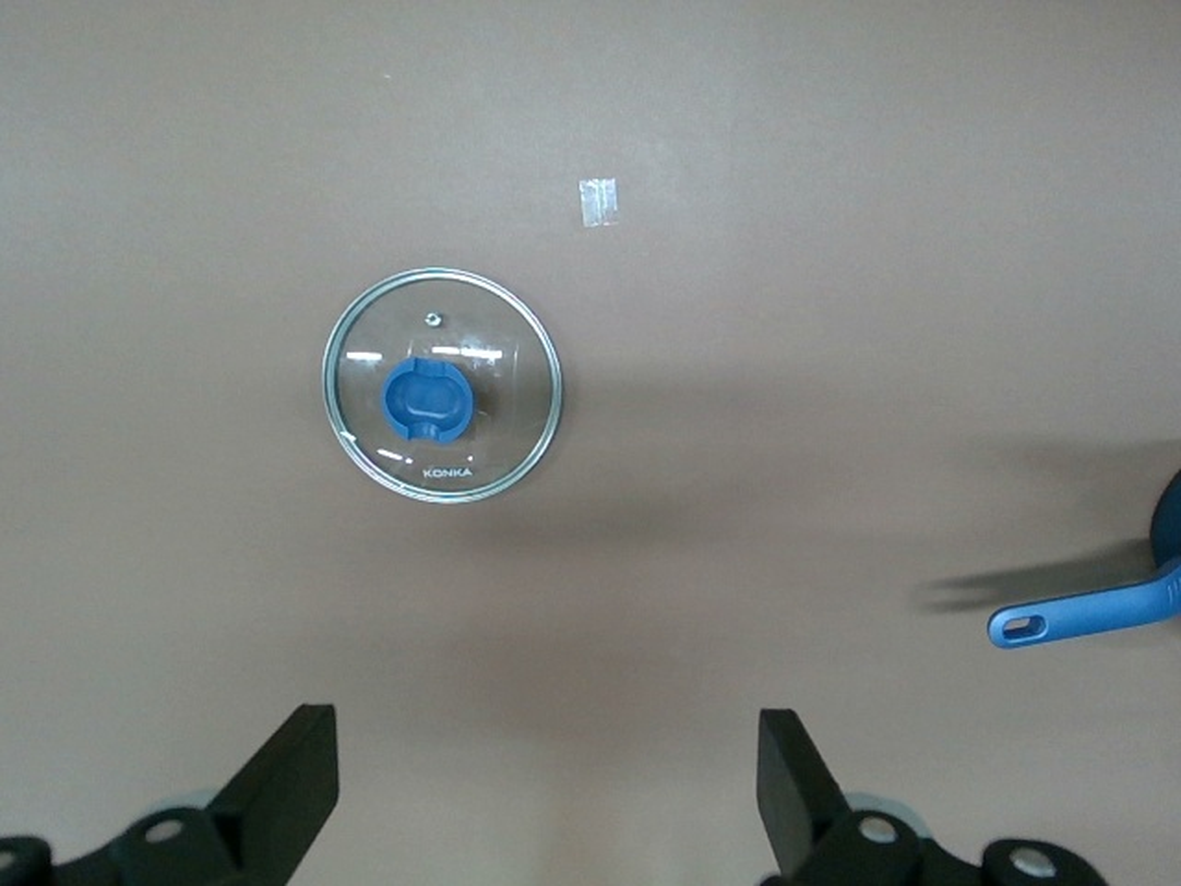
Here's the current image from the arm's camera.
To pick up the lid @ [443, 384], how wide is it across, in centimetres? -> 17.0 cm
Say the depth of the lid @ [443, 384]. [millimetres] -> 468 mm
